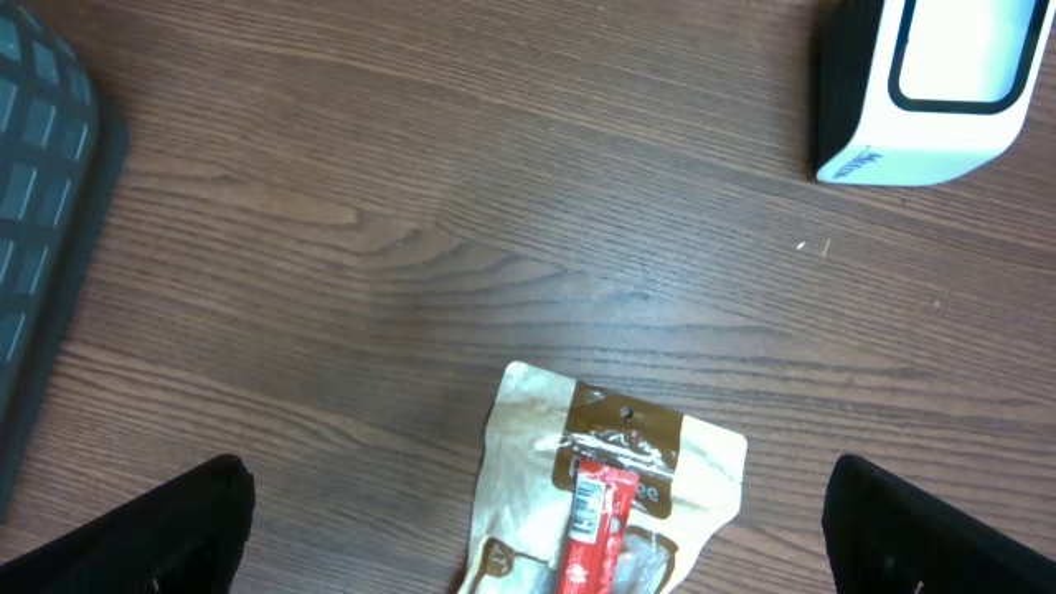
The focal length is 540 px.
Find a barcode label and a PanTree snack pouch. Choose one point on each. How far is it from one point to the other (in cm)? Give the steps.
Barcode label: at (588, 487), depth ≈ 31.0 cm
PanTree snack pouch: at (563, 421), depth ≈ 32.7 cm
Difference in the image plane ≈ 3.7 cm
Depth difference = 32.7 - 31.0 = 1.7 cm
Distance = √(difference in the image plane² + depth difference²) = √(3.7² + 1.7²) = 4.1 cm
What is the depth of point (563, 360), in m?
0.33
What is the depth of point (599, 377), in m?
0.33
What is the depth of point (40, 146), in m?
0.27
